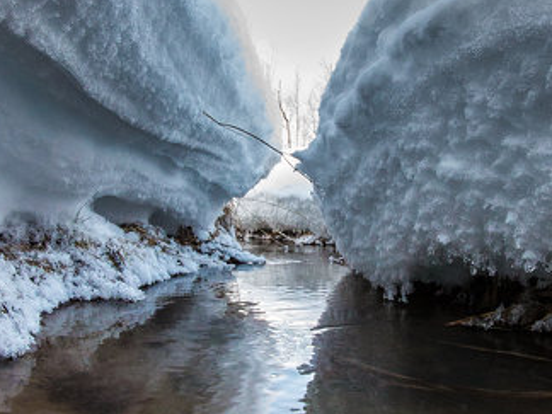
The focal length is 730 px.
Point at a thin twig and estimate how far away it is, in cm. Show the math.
Pixel: (261, 140)
Endpoints: (203, 109), (312, 179)
Apparent span = √((312 - 203)² + (179 - 109)²) = 130 px
True span ≈ 25.0 cm
Distance = focal length · true span / apparent span = 730 · 25.0 / 130 = 140.4 cm
